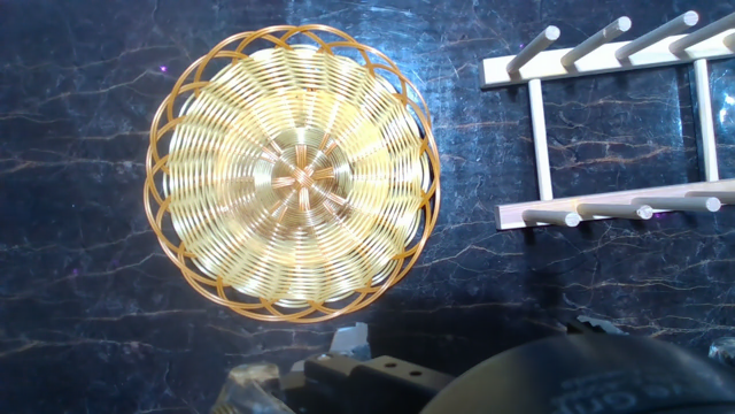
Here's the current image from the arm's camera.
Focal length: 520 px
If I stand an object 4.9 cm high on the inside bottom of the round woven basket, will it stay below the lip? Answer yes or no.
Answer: no
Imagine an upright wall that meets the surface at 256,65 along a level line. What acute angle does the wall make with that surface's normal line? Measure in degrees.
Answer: 42 deg
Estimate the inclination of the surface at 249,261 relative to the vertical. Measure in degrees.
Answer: 64 deg
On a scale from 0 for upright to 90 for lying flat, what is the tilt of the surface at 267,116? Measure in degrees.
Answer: 81 deg
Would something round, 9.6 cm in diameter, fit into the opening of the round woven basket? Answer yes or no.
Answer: yes
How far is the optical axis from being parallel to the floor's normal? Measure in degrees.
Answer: 1 deg
